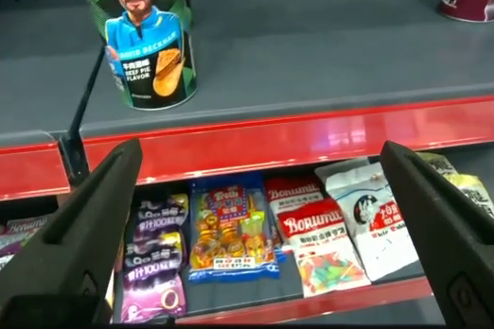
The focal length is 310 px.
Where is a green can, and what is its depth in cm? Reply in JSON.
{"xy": [142, 16], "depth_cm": 19.5}
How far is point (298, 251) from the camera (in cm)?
57.3
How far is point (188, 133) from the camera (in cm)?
22.9
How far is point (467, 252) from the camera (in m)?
0.078
